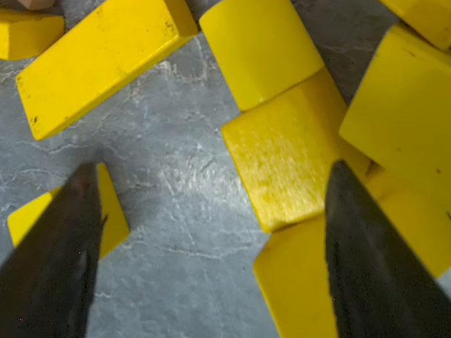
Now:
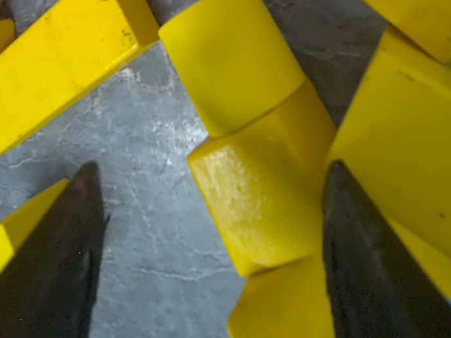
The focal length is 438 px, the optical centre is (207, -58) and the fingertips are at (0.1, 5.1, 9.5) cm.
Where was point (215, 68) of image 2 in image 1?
[247, 48]
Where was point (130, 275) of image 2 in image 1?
[157, 254]
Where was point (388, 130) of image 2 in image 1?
[393, 102]
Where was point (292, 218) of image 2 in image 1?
[310, 180]
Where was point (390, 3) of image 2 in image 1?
out of view
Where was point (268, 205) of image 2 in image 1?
[290, 168]
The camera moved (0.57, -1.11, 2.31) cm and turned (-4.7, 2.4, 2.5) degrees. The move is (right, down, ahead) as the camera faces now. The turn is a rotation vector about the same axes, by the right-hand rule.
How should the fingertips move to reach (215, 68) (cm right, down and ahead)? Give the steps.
Match in image 1: (247, 48)
Lens distortion: small
Corrected for the turn = (247, 48) rotated by (4.7, -2.4, -2.5) degrees = (232, 9)
Shift in y = 9 − 68 = -59 px
Pixels from centre = 9 − (-58) = 67 px
Depth = (focal length × move down − pixels from centre × move ahead) ÷ shift = (438 × (-1.11) − 67 × 2.31) ÷ (-59) = (-486.18 − 154.77) ÷ (-59) = -640.95 ÷ (-59) = 10.9 cm
Right of the camera ≈ 0.2 cm
Down from the camera ≈ 2.9 cm
Offset = (right, down, depth) − fingertips = (0.2, 2.9, 10.9) − (0.1, 5.1, 9.5) = (0.1, -2.2, 1.4) cm
Is that point where the fingertips would close? no
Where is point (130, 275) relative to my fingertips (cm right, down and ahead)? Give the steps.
Match in image 1: (157, 254)
Lens distortion: small
Corrected for the turn = (157, 254) rotated by (4.7, -2.4, -2.5) degrees = (154, 206)
Shift in y = 206 − 275 = -69 px
Pixels from centre = 206 − (-58) = 264 px
Depth = (focal length × move down − pixels from centre × move ahead) ÷ shift = (438 × (-1.11) − 264 × 2.31) ÷ (-69) = (-486.18 − 609.84) ÷ (-69) = -1096.02 ÷ (-69) = 15.9 cm
Right of the camera ≈ -2.8 cm
Down from the camera ≈ 11.3 cm
Offset = (right, down, depth) − fingertips = (-2.8, 11.3, 15.9) − (0.1, 5.1, 9.5) = (-2.9, 6.2, 6.4) cm
Is that point where the fingertips would close? no
